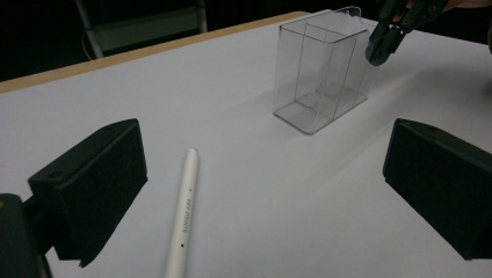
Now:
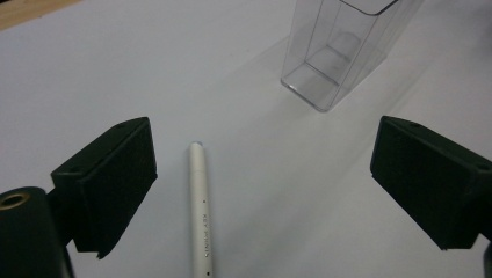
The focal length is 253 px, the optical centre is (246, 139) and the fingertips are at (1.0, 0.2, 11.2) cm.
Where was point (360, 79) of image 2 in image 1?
[342, 112]
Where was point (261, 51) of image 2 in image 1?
[260, 96]
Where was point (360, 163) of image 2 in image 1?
[341, 174]
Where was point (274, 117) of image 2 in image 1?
[264, 138]
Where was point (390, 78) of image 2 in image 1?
[372, 114]
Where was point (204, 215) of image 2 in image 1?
[187, 200]
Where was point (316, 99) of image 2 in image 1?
[303, 125]
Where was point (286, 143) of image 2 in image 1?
[272, 156]
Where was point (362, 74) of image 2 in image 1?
[345, 109]
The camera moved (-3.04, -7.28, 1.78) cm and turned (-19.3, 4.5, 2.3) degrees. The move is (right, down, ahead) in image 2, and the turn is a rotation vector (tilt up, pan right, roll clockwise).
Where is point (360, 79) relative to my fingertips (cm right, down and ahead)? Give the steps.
In image 1: (342, 112)
Lens distortion: small
With the camera's turn undone = (342, 112) rotated by (19.3, -4.5, -2.3) degrees = (325, 17)
Shift in y = 17 - 79 = -62 px
Pixels from centre = 17 - 139 = -122 px
Depth = (focal length · move down - pixels from centre · move ahead) / shift = (253 · (-7.28) - (-122) · 1.78) / (-62) = (-1841.84 - (-217.16)) / (-62) = -1624.68 / (-62) = 26.2 cm
Right of the camera = (x - centre x) · depth / focal length = (360 - 246) · 26.2 / 253 = 11.8 cm
Down from the camera = (y - centre y) · depth / focal length = (79 - 139) · 26.2 / 253 = -6.2 cm
Offset = (right, down, depth) - fingertips = (11.8, -6.2, 26.2) - (1.0, 0.2, 11.2) = (10.8, -6.4, 15.0) cm
Between the fingers? no
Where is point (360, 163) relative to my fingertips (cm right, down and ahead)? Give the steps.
In image 1: (341, 174)
Lens distortion: small
With the camera's turn undone = (341, 174) rotated by (19.3, -4.5, -2.3) degrees = (319, 85)
Shift in y = 85 - 163 = -78 px
Pixels from centre = 85 - 139 = -54 px
Depth = (focal length · move down - pixels from centre · move ahead) / shift = (253 · (-7.28) - (-54) · 1.78) / (-78) = (-1841.84 - (-96.12)) / (-78) = -1745.72 / (-78) = 22.4 cm
Right of the camera = (x - centre x) · depth / focal length = (360 - 246) · 22.4 / 253 = 10.1 cm
Down from the camera = (y - centre y) · depth / focal length = (163 - 139) · 22.4 / 253 = 2.1 cm
Offset = (right, down, depth) - fingertips = (10.1, 2.1, 22.4) - (1.0, 0.2, 11.2) = (9.1, 1.9, 11.2) cm
Between the fingers? no
